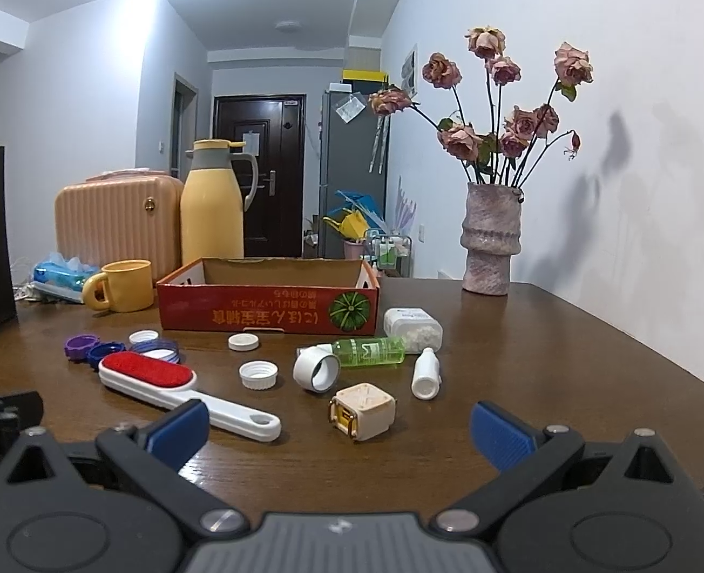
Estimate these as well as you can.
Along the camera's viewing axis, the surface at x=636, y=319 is 615 mm out.
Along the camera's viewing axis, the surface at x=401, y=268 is 2488 mm out.
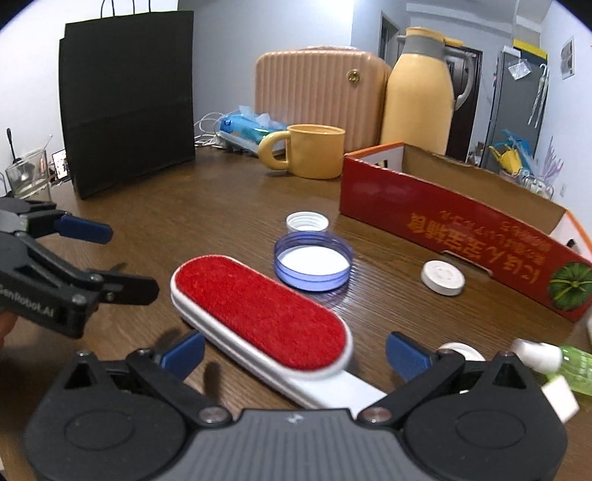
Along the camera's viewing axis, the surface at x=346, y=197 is 320 mm out.
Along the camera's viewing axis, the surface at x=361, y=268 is 245 mm out.
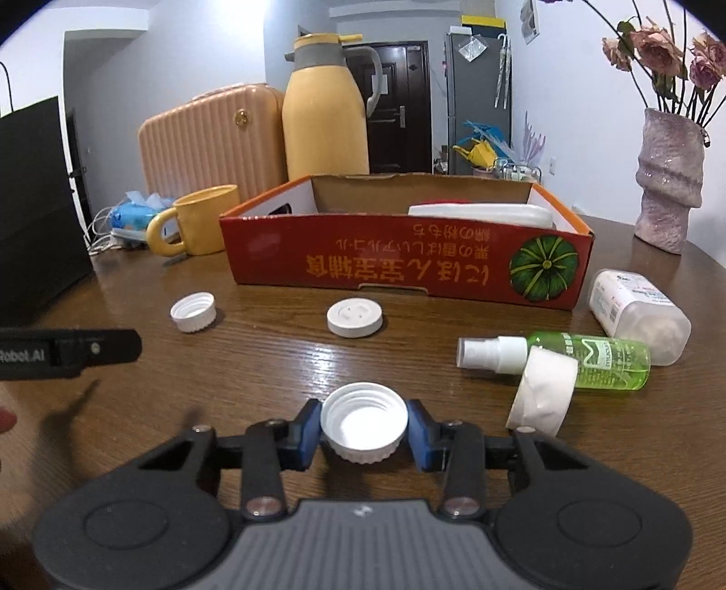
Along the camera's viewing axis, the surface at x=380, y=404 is 146 mm out.
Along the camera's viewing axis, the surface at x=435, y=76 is 3504 mm out.
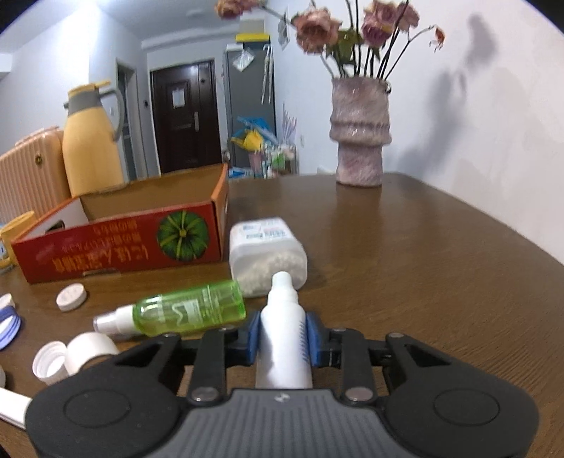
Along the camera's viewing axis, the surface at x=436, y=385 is 50 mm out.
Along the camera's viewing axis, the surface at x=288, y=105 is 2163 mm out.
